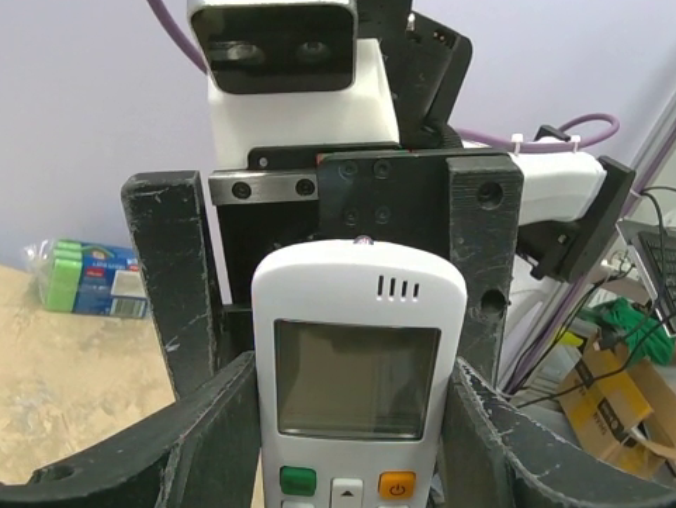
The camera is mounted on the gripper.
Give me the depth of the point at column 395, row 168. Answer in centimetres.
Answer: around 16.7 cm
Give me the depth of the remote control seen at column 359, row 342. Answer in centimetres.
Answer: around 12.2 cm
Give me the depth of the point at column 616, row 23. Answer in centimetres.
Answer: around 68.9 cm
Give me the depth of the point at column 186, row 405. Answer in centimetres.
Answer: around 10.4 cm
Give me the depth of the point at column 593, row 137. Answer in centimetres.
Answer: around 71.8 cm
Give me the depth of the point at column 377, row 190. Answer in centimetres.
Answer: around 16.9 cm
